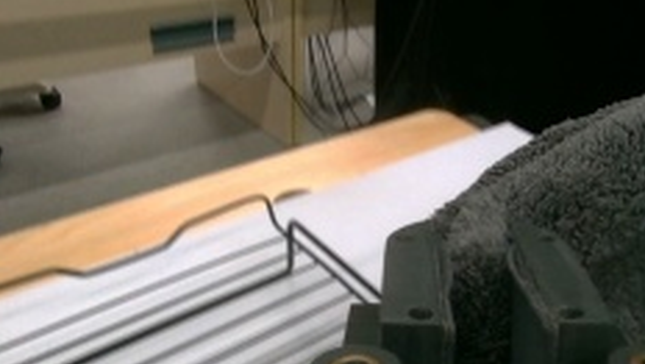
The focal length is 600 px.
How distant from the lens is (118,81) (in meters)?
2.161

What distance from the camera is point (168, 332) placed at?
0.371 metres

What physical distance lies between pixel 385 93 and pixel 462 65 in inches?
8.25

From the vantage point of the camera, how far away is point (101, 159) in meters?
1.725

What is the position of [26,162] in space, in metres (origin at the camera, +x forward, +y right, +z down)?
(1.701, -0.764, -0.045)

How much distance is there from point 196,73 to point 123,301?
186.5 cm

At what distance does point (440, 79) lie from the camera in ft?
5.030

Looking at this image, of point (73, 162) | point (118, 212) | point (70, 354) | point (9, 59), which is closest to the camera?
point (70, 354)

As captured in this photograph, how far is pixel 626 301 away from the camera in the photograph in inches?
4.34

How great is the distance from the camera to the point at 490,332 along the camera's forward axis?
86mm

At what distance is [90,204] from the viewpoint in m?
1.546

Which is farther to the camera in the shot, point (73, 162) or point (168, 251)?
point (73, 162)

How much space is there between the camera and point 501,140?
23.97 inches

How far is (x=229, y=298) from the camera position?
397mm

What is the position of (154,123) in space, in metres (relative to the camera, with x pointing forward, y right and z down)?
(1.918, -0.496, -0.170)

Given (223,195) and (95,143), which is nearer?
(223,195)

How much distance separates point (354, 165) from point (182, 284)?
0.773 feet

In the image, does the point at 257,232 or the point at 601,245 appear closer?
the point at 601,245

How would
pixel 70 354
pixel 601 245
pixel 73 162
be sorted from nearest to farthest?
pixel 601 245, pixel 70 354, pixel 73 162

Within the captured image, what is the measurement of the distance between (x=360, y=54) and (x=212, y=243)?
1457 millimetres

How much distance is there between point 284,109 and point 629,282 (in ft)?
5.588

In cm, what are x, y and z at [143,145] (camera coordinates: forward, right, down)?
(180.5, -49.8, -9.7)

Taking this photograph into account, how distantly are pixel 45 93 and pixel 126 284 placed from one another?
1.717m
